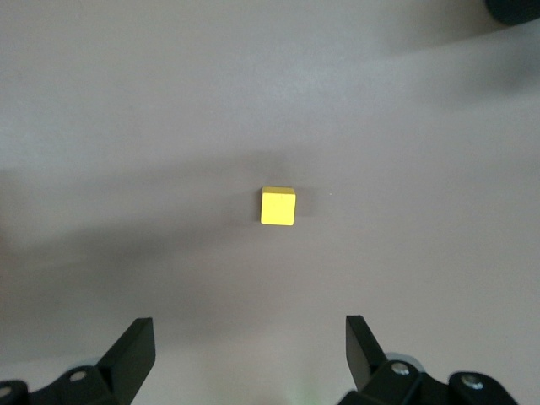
Measure how far the block located at x=277, y=207 and the surface at x=456, y=265 are from each other. In cm, please. Just the number.

35.1

how far away is the surface at x=457, y=386 from the surface at x=324, y=14
In cm, please. Just the number.

49.8

the depth at the block located at x=277, y=207? In cm, please. Just the number.

49.7

Of the surface at x=218, y=337 and the surface at x=91, y=97, which has the smaller depth?

surface at x=91, y=97

is the camera less than 20 centimeters away from the surface at x=456, y=265
Yes or no?

No.

